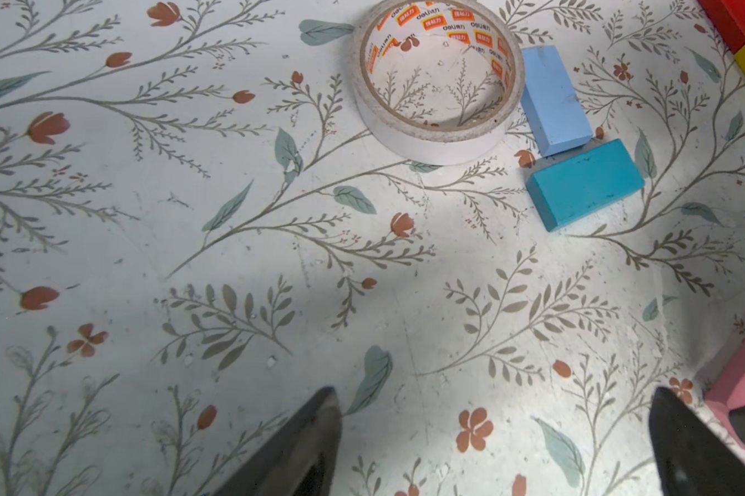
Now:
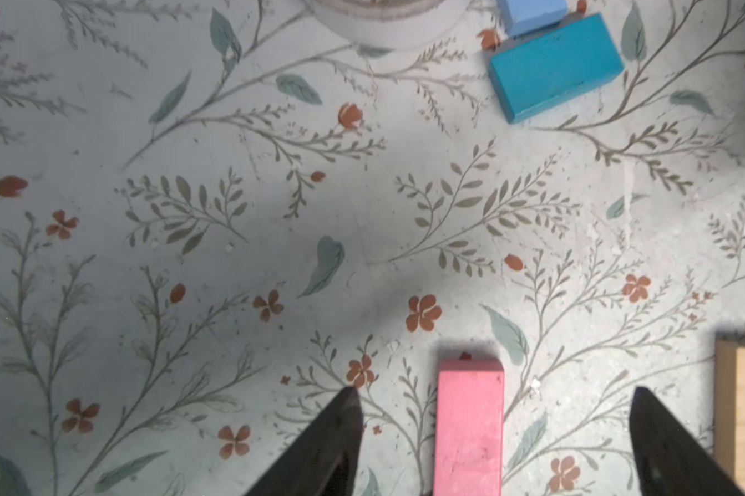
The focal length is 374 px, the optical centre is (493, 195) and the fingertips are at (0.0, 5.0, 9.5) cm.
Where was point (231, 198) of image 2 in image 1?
[278, 307]
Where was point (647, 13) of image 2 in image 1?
[652, 139]
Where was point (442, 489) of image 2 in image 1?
out of view
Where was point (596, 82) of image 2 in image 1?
[622, 195]
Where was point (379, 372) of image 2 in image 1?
out of view
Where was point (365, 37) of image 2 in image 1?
[418, 154]
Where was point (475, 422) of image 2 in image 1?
out of view
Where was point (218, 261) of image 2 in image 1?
[257, 377]
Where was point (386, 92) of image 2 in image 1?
[436, 202]
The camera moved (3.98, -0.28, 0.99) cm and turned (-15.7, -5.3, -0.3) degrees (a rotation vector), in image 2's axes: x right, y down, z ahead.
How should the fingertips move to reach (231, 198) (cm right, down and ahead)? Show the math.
In image 1: (278, 307)
Lens distortion: small
Corrected for the turn = (278, 307) rotated by (15.7, 5.3, 0.3) degrees = (329, 198)
Parallax in x = 329 − 231 = 98 px
Pixels from centre = 329 − 493 = -164 px
Depth = (focal length × move right − pixels from centre × move ahead) ÷ parallax = (374 × 3.98 − (-164) × 0.99) ÷ 98 = (1488.52 − (-162.36)) ÷ 98 = 1650.88 ÷ 98 = 16.8 cm
Right of the camera = (x − centre x) × depth ÷ focal length = (231 − 493) × 16.8 ÷ 374 = -11.8 cm
Down from the camera = (y − centre y) × depth ÷ focal length = (198 − 195) × 16.8 ÷ 374 = 0.1 cm
Offset = (right, down, depth) − fingertips = (-11.8, 0.1, 16.8) − (0.0, 5.0, 9.5) = (-11.8, -4.9, 7.3) cm
Would closing now pinch that exact spot? no
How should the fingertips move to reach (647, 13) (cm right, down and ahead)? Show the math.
In image 1: (652, 139)
Lens distortion: small
Corrected for the turn = (652, 139) rotated by (15.7, 5.3, 0.3) degrees = (712, 22)
Parallax in x = 712 − 647 = 65 px
Pixels from centre = 712 − 493 = 219 px
Depth = (focal length × move right − pixels from centre × move ahead) ÷ parallax = (374 × 3.98 − 219 × 0.99) ÷ 65 = (1488.52 − 216.81) ÷ 65 = 1271.71 ÷ 65 = 19.6 cm
Right of the camera ≈ 8.1 cm
Down from the camera ≈ -8.9 cm
Offset = (right, down, depth) − fingertips = (8.1, -8.9, 19.6) − (0.0, 5.0, 9.5) = (8.1, -13.9, 10.1) cm
Would closing now pinch that exact spot? no
